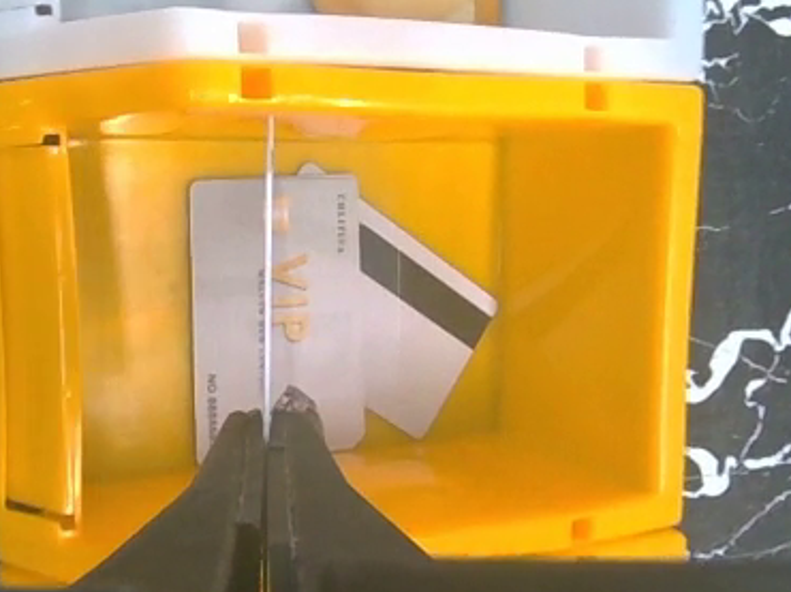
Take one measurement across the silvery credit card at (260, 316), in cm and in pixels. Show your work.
Physical size ≈ 5.3 cm
Endpoints: (193, 319), (358, 314)
Size in the image = √((358 − 193)² + (319 − 314)²) = 165 px
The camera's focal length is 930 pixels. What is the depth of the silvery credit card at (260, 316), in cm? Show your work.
Distance = focal length × physical size ÷ size in the image = 930 × 5.3 ÷ 165 = 29.9 cm
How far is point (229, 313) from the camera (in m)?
0.28
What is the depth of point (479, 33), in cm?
21.5
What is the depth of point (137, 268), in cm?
26.7
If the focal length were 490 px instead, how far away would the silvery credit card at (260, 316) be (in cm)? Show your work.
Distance = focal length × physical size ÷ size in the image = 490 × 5.3 ÷ 165 = 15.7 cm
